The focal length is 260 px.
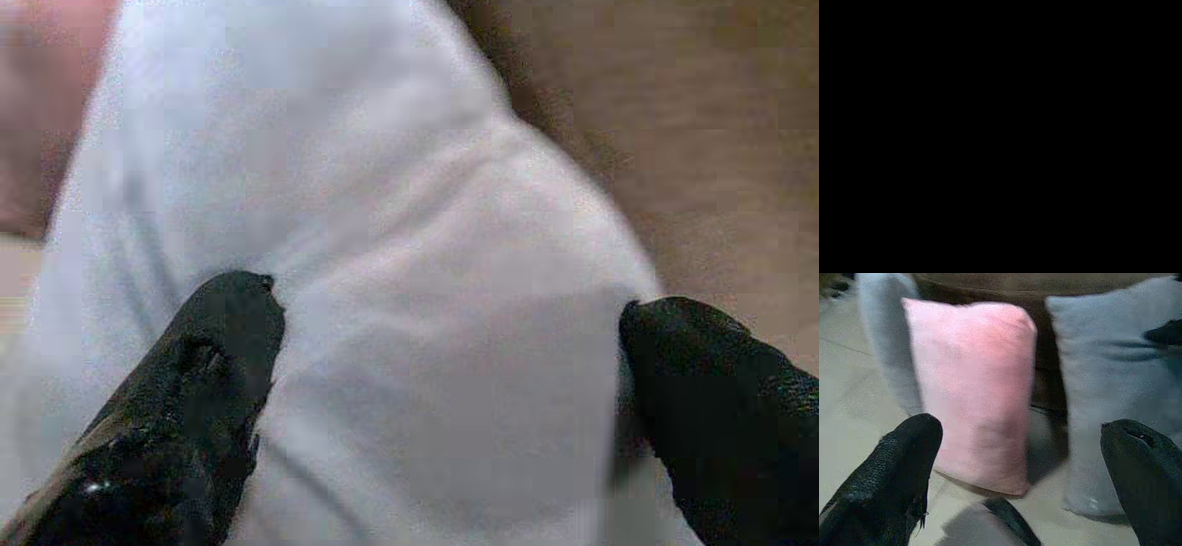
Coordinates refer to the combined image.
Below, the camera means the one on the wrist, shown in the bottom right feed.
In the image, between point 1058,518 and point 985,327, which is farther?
point 1058,518

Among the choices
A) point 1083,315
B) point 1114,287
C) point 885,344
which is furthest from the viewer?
point 885,344

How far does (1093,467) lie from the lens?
41.4cm

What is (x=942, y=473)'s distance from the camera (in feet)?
2.08

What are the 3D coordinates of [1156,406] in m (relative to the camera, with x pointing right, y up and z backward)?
(0.195, 0.003, -0.318)

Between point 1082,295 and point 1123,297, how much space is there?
78 millimetres

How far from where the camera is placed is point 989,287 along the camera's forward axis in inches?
16.30

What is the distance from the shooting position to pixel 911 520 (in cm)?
7.4

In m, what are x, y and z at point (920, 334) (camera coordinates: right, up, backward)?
(-0.144, 0.134, -0.456)

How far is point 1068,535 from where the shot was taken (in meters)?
0.50

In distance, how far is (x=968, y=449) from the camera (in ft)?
1.55

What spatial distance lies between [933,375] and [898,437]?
0.40 metres

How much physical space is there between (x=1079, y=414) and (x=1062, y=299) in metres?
0.16

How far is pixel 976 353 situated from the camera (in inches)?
15.10

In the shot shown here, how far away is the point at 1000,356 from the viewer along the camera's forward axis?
374mm

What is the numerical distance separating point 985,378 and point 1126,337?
0.651 ft

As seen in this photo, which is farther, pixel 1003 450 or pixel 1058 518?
pixel 1058 518
